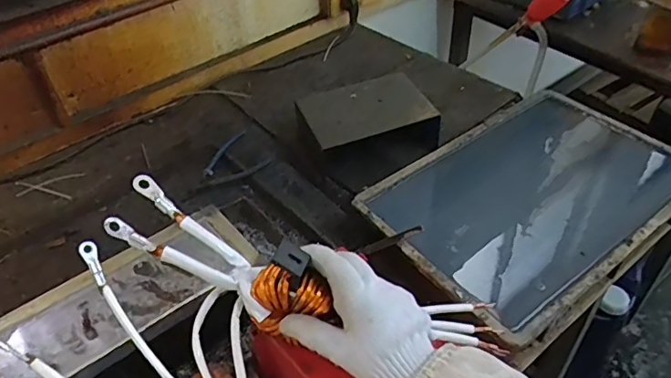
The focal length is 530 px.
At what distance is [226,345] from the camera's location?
18.69 inches

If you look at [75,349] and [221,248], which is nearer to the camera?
[221,248]

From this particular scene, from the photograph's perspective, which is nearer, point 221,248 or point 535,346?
point 221,248

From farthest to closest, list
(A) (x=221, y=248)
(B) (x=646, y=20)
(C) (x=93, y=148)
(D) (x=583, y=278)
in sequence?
(B) (x=646, y=20) → (C) (x=93, y=148) → (D) (x=583, y=278) → (A) (x=221, y=248)

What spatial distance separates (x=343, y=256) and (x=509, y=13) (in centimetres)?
99.2

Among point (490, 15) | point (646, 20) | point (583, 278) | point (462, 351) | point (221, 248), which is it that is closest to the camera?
point (462, 351)

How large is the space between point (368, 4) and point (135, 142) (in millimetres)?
621

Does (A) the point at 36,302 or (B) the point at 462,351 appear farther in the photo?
(A) the point at 36,302

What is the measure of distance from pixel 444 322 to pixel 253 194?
1.341 feet

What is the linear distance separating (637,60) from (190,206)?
0.958 meters

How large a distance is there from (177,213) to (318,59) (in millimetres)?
757

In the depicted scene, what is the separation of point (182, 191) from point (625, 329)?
130.7 cm

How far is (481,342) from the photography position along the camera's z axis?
0.514 metres

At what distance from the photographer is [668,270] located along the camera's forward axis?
1.547 metres

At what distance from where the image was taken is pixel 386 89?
883 mm

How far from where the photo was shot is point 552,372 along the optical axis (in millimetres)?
1393

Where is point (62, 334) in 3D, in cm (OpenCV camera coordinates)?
(-29.5, 15.7, 57.0)

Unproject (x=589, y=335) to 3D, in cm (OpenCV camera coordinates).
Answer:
(70.5, 40.6, 146.7)

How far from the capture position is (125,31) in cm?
94.8

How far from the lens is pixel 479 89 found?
1025 mm

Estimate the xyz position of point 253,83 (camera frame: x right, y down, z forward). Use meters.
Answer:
(-0.168, -0.216, 1.086)

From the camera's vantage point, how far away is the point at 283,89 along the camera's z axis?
105.3 centimetres

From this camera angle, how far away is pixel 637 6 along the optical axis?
1109mm
